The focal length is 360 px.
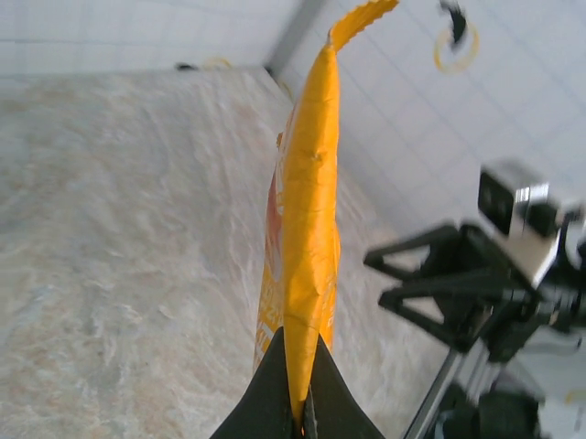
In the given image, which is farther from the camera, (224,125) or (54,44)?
(224,125)

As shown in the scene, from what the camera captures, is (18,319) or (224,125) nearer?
(18,319)

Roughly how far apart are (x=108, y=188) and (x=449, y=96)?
0.60 m

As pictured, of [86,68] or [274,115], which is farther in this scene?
[274,115]

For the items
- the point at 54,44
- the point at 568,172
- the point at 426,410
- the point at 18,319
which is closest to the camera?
the point at 18,319

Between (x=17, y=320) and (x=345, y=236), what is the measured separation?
1.613ft

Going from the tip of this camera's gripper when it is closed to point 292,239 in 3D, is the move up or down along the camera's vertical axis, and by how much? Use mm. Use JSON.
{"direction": "up", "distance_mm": 29}

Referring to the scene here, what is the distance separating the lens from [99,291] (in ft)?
1.30

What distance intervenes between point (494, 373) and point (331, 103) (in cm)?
78.1

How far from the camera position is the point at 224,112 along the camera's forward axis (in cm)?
67.3

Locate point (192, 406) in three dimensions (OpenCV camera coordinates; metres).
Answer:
(-0.108, 0.201, 0.386)

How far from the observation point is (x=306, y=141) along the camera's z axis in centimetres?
8.9

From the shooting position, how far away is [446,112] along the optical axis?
681 mm

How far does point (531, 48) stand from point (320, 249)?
0.68 m

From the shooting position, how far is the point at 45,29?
480 mm

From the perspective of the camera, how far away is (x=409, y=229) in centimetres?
80.7

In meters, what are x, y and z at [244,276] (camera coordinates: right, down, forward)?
(-0.067, 0.078, 0.505)

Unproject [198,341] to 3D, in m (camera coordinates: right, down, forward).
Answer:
(-0.112, 0.143, 0.426)

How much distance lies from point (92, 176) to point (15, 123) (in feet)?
0.37

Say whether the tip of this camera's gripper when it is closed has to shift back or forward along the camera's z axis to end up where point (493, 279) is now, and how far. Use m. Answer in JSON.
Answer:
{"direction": "forward", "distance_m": 0.144}

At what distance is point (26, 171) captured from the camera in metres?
0.42

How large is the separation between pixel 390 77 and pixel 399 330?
49.2cm

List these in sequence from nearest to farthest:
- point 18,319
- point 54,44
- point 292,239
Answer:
point 292,239 < point 18,319 < point 54,44

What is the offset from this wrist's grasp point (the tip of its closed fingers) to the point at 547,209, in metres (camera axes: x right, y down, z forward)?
(0.157, -0.040, 0.125)

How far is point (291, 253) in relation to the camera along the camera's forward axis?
83 millimetres

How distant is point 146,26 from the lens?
0.57m

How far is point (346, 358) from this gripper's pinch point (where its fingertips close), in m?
0.47
